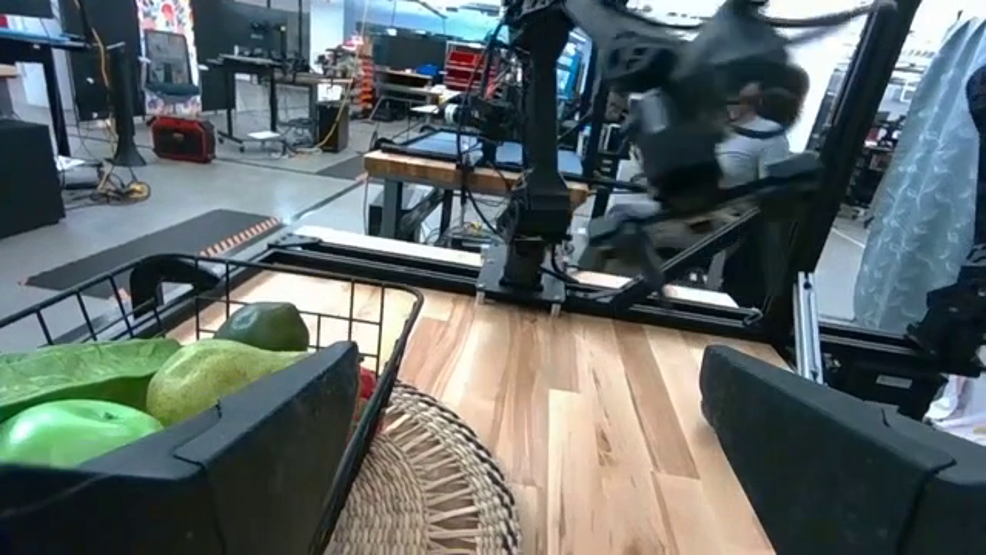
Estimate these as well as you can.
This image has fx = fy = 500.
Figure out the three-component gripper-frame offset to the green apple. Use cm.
left by 19.3, down by 7.6 and forward by 7.7
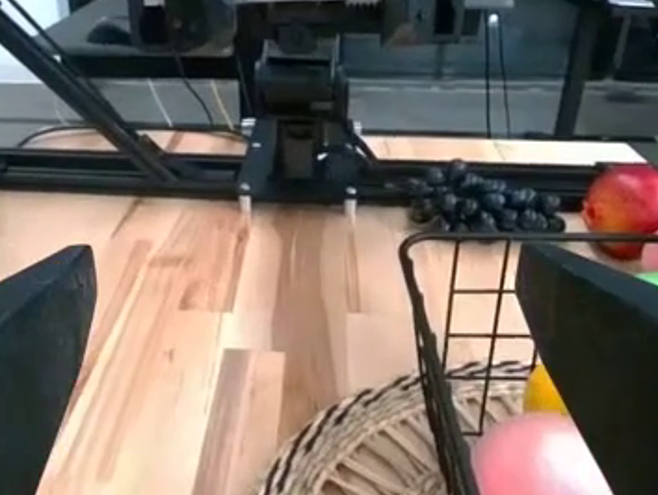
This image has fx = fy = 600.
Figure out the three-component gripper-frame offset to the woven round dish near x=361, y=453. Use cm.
right by 4.8, down by 21.9 and forward by 16.6
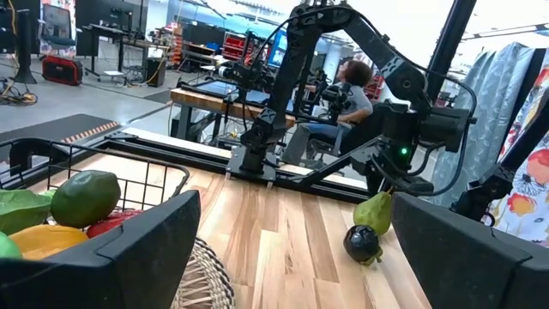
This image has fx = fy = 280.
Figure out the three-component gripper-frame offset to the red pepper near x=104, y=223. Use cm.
left by 22.5, down by 14.0 and forward by 19.7
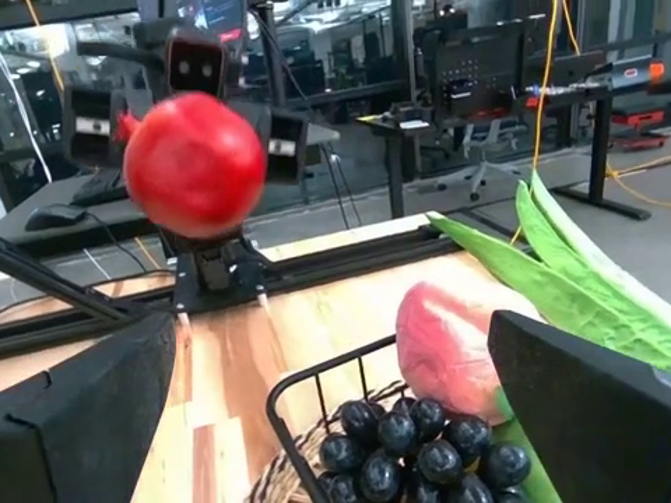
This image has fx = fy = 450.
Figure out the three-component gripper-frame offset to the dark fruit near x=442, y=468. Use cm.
right by 4.8, down by 9.1 and forward by 4.4
